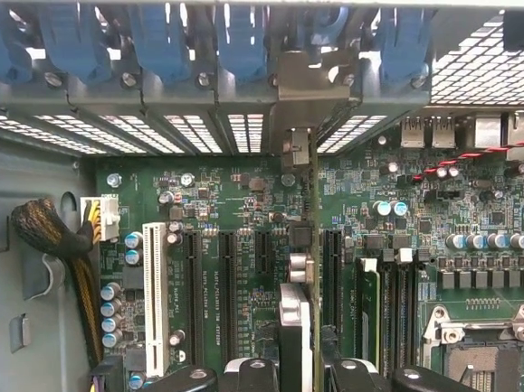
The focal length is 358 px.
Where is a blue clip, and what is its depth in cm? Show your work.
Location: (243, 44)
Edge pixels: (217, 44), (264, 44)
Size in the image = 264 - 217 = 47 px
Physical size ≈ 1.2 cm
Distance from the camera = focal length · physical size / size in the image = 358 · 1.2 / 47 = 9.1 cm
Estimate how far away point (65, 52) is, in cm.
8.4
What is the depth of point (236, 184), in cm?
20.9
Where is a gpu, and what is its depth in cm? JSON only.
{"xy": [296, 330], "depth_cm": 13.0}
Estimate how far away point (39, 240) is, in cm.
13.8
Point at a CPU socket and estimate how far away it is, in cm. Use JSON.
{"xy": [482, 352], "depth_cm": 21.9}
